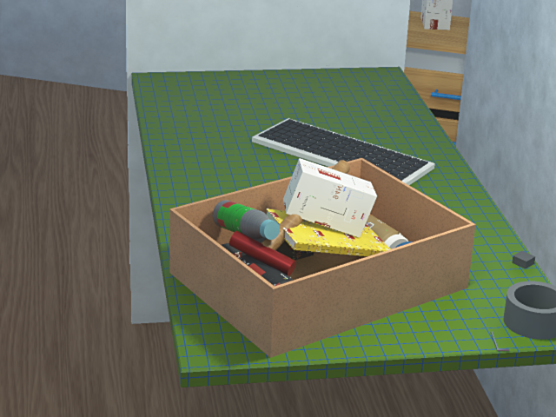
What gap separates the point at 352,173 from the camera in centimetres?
225.9

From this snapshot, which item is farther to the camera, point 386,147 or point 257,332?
point 386,147

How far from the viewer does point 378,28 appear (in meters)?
2.986

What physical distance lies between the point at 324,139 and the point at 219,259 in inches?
27.43

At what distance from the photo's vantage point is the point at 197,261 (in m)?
2.018

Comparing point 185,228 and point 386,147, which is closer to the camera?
point 185,228

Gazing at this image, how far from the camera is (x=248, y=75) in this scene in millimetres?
2950

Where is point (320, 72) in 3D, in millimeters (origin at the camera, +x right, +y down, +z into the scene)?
(100, -323, 2983)

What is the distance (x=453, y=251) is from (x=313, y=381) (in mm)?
1079

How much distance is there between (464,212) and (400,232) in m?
0.197

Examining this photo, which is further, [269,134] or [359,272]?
[269,134]

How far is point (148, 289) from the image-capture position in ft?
10.525

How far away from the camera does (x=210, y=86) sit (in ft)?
9.439

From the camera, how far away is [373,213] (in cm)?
226.5

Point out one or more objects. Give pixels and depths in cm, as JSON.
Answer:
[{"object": "bottle", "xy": [244, 221], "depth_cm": 200.3}, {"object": "book", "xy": [328, 238], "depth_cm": 203.7}]

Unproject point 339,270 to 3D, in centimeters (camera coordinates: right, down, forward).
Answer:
(9.3, 9.4, 190.5)

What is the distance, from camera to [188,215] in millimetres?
2078

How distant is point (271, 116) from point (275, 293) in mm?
942
